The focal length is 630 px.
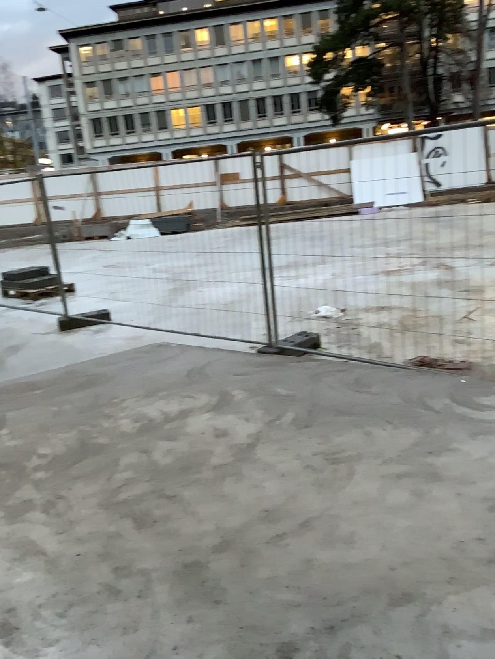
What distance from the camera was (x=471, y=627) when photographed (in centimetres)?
195

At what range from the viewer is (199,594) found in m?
2.28

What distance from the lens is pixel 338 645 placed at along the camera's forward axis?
1944 mm

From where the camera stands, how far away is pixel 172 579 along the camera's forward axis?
7.87 ft

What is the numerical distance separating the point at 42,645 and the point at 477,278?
3.49 meters

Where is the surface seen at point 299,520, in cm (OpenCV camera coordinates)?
(23, 83, 275)

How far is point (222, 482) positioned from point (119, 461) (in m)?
0.77

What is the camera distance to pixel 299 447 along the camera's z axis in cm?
358

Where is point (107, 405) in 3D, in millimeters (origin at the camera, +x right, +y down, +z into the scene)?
(-1070, 584, 4818)

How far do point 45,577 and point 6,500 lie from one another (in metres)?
0.96

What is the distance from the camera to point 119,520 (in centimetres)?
295

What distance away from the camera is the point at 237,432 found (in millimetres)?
3943

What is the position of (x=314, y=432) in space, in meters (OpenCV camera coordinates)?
(0.40, 0.62, 3.79)

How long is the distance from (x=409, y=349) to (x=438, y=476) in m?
2.02

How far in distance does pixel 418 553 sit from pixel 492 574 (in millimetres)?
275

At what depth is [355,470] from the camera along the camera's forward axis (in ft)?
10.5

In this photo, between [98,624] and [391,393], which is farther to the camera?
[391,393]

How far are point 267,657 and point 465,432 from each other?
1.99m

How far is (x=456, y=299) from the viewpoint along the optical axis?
4510mm
